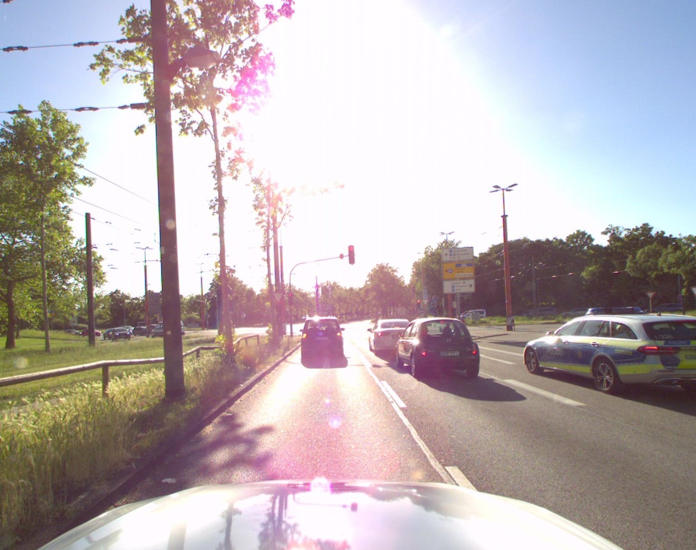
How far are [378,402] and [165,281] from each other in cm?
435

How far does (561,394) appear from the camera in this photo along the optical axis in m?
8.25

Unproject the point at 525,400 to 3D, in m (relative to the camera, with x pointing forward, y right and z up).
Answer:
(7.72, 3.15, -2.24)

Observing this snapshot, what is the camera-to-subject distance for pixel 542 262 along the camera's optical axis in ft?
236

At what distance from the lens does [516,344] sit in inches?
853

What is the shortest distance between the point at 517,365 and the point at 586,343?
411 cm

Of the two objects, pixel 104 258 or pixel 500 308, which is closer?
pixel 104 258

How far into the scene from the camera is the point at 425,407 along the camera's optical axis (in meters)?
7.25

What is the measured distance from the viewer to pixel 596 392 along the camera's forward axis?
28.1 ft

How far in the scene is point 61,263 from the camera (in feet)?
102

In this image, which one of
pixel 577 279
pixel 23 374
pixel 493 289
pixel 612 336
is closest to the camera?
pixel 23 374

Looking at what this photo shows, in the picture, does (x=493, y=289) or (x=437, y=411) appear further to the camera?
(x=493, y=289)

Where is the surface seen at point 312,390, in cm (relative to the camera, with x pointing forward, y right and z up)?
(893, -78, -245)

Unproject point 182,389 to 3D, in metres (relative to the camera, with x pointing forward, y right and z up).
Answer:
(7.20, -2.94, -2.00)

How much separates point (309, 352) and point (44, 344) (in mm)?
14595

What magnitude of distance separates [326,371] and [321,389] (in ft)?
9.94

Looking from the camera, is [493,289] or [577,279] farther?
[493,289]

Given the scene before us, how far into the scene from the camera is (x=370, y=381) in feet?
33.6

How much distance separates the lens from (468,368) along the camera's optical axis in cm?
1074

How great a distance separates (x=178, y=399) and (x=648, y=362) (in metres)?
8.01

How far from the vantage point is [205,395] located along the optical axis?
7.59m

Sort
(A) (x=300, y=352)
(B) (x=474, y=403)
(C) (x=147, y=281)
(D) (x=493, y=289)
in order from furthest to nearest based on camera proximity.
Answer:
(D) (x=493, y=289) > (C) (x=147, y=281) > (A) (x=300, y=352) > (B) (x=474, y=403)

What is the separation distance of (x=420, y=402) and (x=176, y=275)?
16.1 feet
